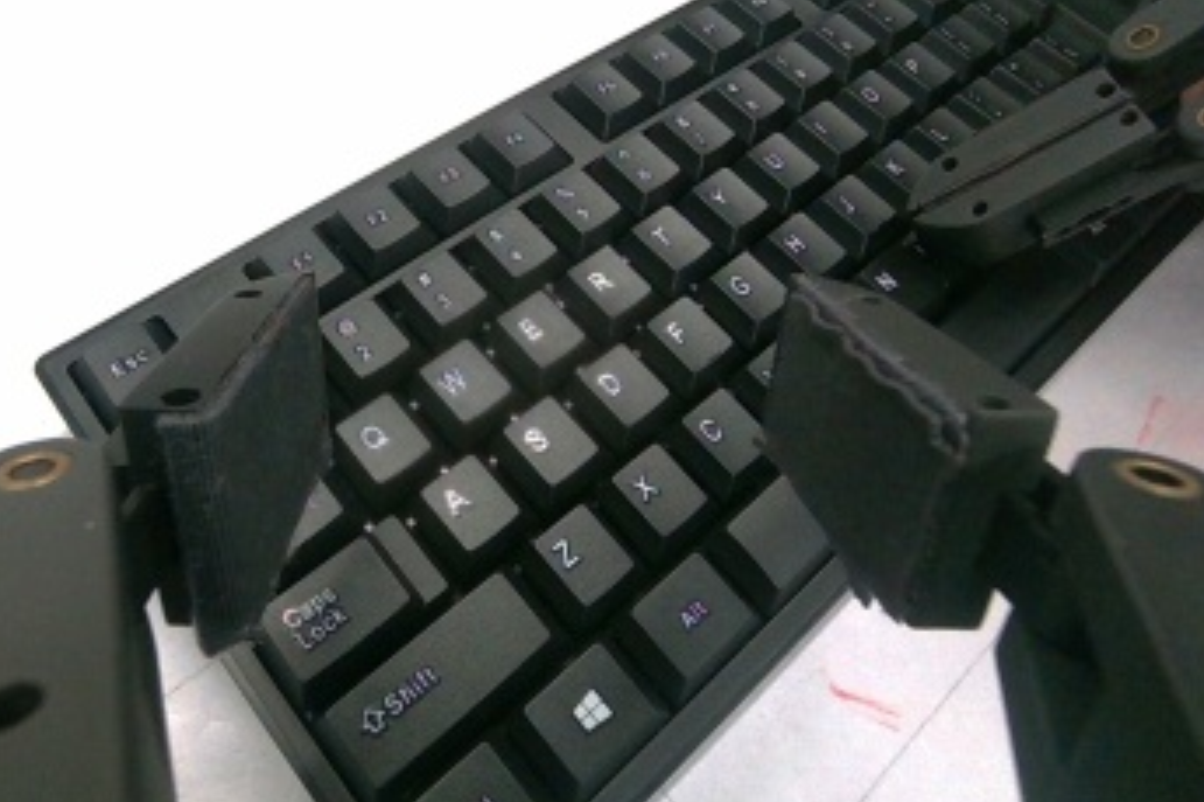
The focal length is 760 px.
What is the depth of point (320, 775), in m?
0.12
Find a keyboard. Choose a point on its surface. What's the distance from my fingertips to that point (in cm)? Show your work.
Where the fingertips would meet: at (530, 366), depth ~ 10.8 cm
Keyboard: at (561, 576), depth ~ 12.8 cm
Forward = object depth - fingertip depth = 12.8 - 10.8 = 2.0 cm
Right of the fingertips ~ 0.6 cm
Down from the fingertips ~ 3.4 cm
Distance = sqrt(forward**2 + right**2 + down**2) = sqrt(2.0**2 + 0.6**2 + 3.4**2) = 4.0 cm
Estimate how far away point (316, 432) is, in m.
0.11
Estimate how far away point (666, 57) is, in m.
0.19
